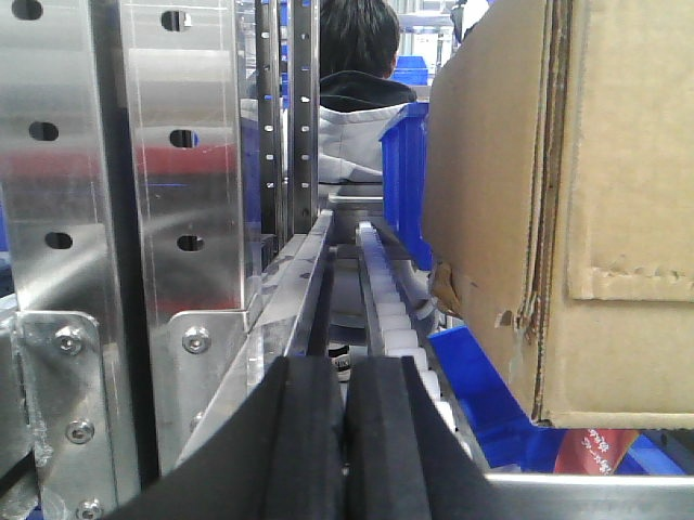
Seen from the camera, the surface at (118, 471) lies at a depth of 0.28m.
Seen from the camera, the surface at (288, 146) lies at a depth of 0.89m.
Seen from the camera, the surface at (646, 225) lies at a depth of 0.21m.
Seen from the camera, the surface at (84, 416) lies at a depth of 0.26m.
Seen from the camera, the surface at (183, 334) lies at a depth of 0.26m.
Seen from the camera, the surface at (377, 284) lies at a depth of 0.40m.
